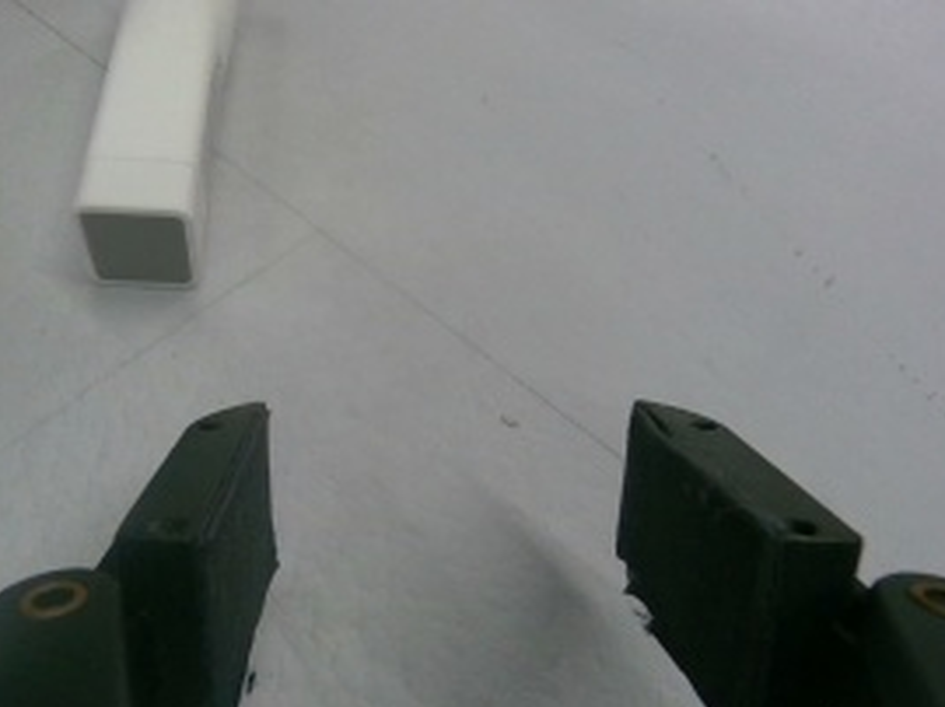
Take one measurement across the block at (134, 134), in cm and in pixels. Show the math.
True span ≈ 2.0 cm
Edge pixels: (93, 127), (203, 146)
Apparent span = √((203 - 93)² + (146 - 127)²) = 112 px
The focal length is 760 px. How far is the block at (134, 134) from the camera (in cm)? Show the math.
Depth = focal length · true span / apparent span = 760 · 2.0 / 112 = 13.6 cm
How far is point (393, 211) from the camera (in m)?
0.158
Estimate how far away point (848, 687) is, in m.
0.065
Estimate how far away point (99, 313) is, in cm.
13.7
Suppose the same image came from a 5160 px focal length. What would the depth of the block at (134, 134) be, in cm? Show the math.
Depth = focal length · true span / apparent span = 5160 · 2.0 / 112 = 92.1 cm
